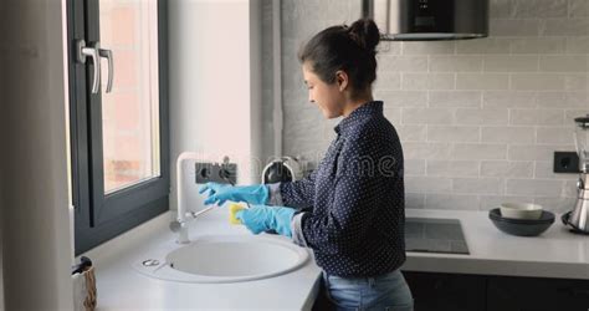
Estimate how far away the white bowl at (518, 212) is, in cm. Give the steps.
Opposite edges: (500, 211), (542, 211)
Actual size ~ 15.1 cm
Size in the image = 542 - 500 = 42 px
Focal length ~ 640 px
Distance = focal length * actual size / size in the image = 640 * 15.1 / 42 = 230.1 cm
